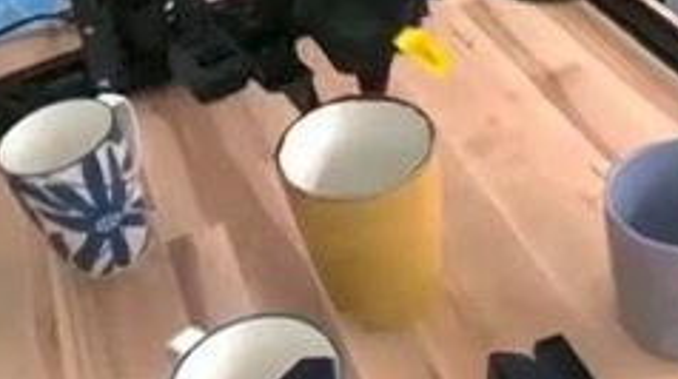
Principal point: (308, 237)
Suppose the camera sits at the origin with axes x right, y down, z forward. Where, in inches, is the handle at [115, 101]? -5.7, -3.7, 25.3
